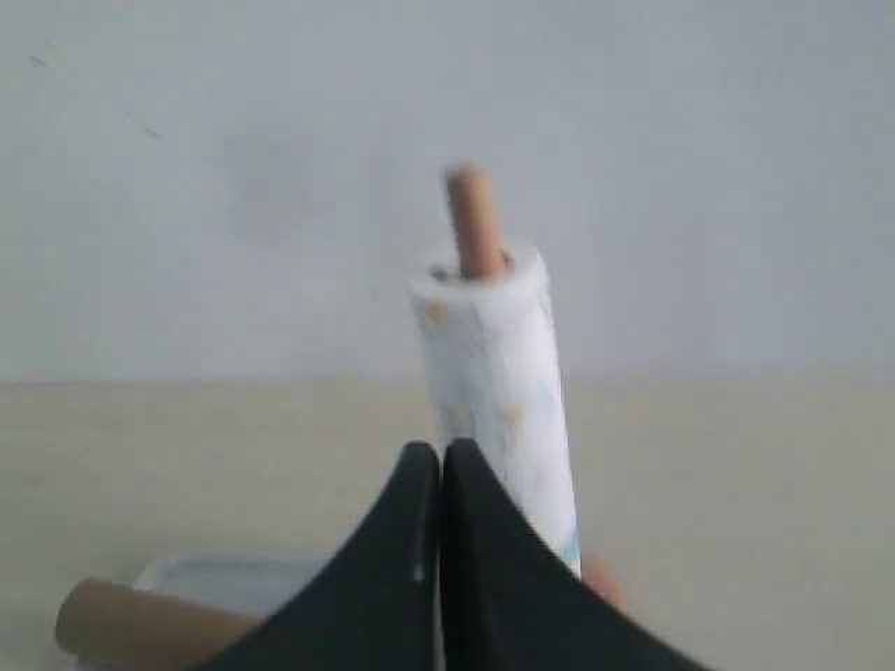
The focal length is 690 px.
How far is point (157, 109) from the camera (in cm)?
77.3
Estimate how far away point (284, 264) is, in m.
0.827
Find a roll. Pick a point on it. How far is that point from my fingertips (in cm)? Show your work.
Where the fingertips would meet: at (442, 489), depth ~ 12.0 cm
Roll: at (485, 332), depth ~ 37.7 cm
Ahead = object depth - fingertip depth = 37.7 - 12.0 = 25.7 cm
Right of the fingertips ~ 2.3 cm
Down from the fingertips ~ -1.8 cm
Total distance = sqrt(ahead**2 + right**2 + down**2) = sqrt(25.7**2 + 2.3**2 + (-1.8)**2) = 25.9 cm
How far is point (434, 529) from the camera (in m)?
0.092
